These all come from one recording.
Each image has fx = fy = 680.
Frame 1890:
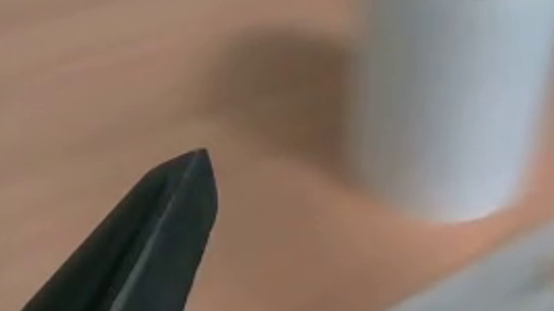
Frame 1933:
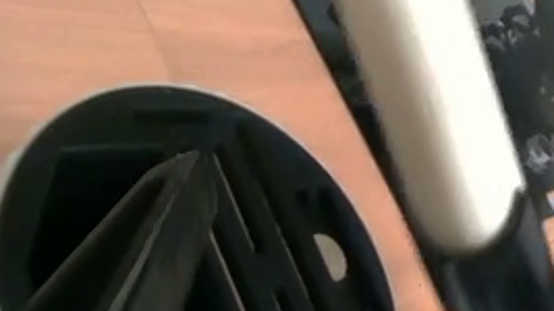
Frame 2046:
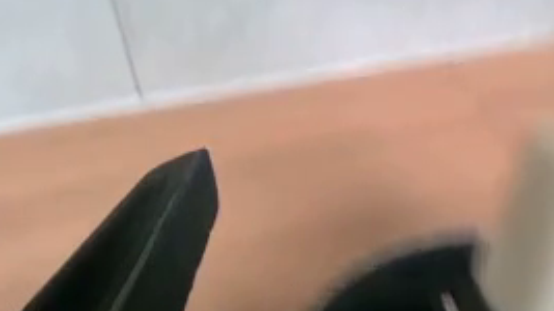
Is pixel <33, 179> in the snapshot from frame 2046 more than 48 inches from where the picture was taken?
No.
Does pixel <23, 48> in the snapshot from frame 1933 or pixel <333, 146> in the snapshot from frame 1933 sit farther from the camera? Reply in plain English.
I think pixel <333, 146> in the snapshot from frame 1933.
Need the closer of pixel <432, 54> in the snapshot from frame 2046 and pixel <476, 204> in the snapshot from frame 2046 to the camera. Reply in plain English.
Closer: pixel <476, 204> in the snapshot from frame 2046
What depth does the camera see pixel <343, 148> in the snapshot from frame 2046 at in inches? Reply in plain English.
It's roughly 23.8 inches from the lens.
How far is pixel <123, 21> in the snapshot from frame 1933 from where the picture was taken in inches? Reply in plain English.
It's roughly 21.0 inches from the lens.
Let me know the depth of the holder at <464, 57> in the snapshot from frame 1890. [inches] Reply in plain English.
About 15.8 inches from the camera.
